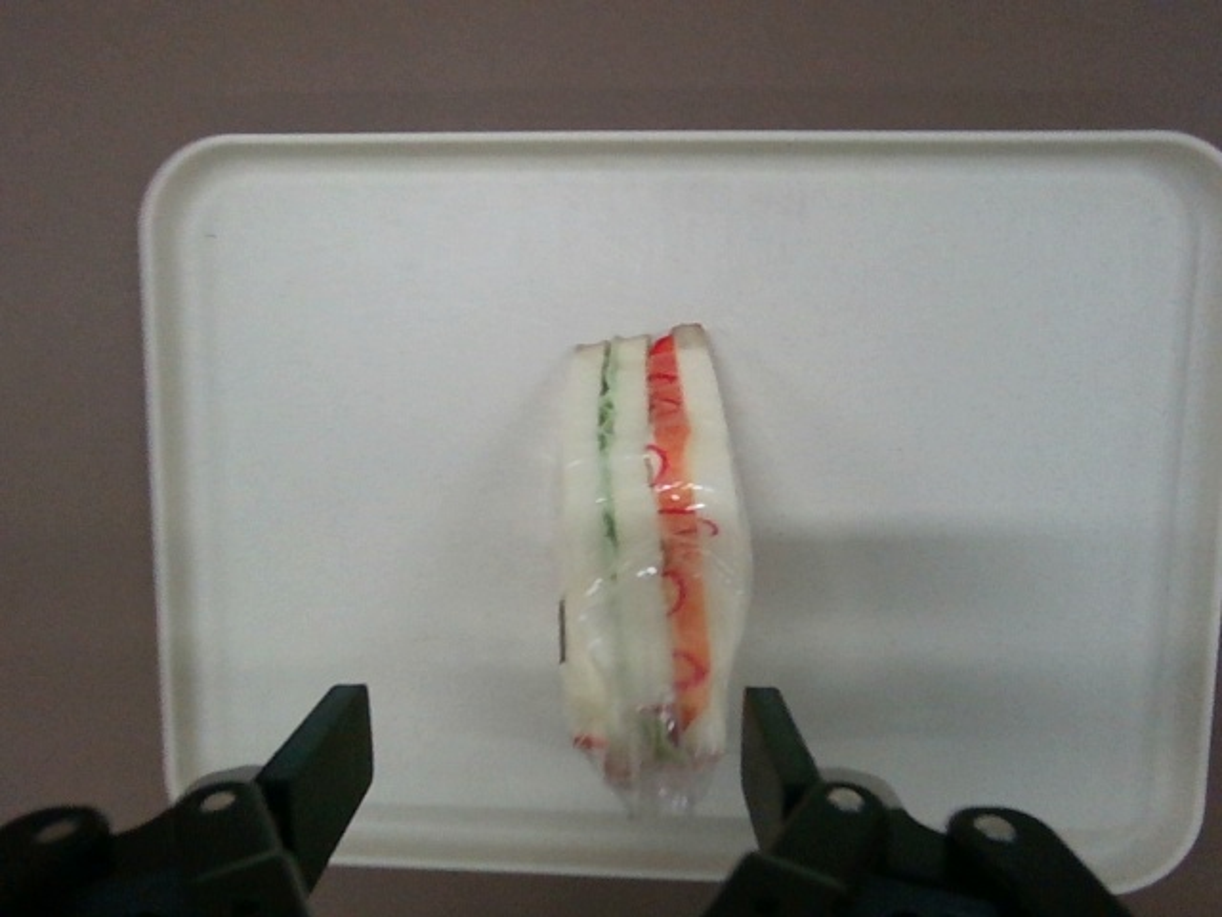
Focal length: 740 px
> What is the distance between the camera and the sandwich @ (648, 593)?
Close to 0.186 m.
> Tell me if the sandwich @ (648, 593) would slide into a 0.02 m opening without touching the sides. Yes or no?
no
